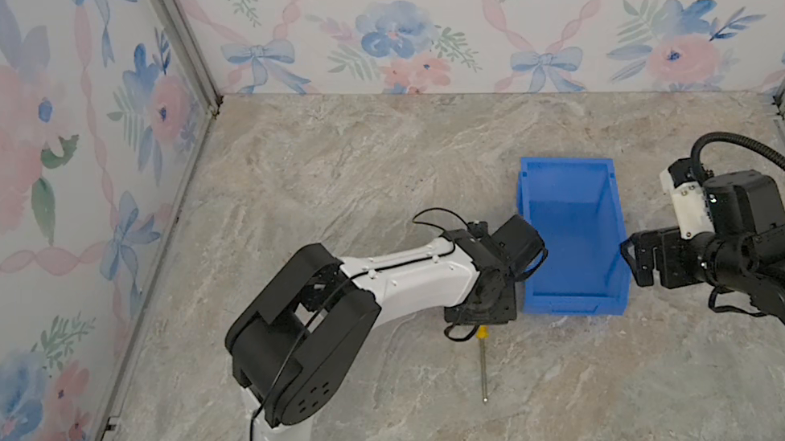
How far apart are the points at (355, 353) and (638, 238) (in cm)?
36.3
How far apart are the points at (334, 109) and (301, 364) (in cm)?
78.5
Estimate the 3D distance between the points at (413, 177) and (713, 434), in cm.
62.4
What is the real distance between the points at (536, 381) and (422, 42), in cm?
64.7
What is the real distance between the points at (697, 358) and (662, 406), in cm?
9.5
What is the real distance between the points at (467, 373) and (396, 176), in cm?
38.4
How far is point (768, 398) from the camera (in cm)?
85.6
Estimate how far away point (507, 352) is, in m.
0.899
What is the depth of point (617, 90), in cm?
124.9
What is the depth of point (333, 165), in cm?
112.1
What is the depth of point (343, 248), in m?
1.008
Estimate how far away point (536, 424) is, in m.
0.835
